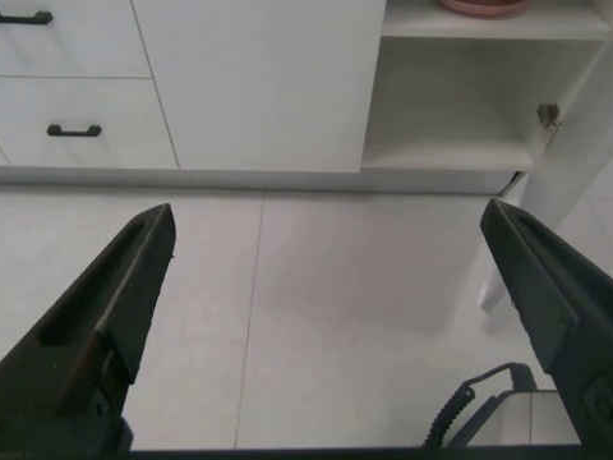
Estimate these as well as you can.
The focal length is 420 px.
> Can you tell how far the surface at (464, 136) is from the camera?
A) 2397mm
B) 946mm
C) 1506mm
B) 946mm
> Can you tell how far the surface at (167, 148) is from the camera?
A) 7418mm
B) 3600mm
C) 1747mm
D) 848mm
D) 848mm
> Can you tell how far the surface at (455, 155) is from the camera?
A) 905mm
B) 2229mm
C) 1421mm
A) 905mm
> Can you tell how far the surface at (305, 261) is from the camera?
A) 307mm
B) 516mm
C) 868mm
C) 868mm
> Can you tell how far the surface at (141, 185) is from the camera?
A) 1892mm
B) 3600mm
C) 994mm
C) 994mm
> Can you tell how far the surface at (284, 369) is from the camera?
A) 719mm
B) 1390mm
A) 719mm
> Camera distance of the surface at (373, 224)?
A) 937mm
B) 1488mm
A) 937mm
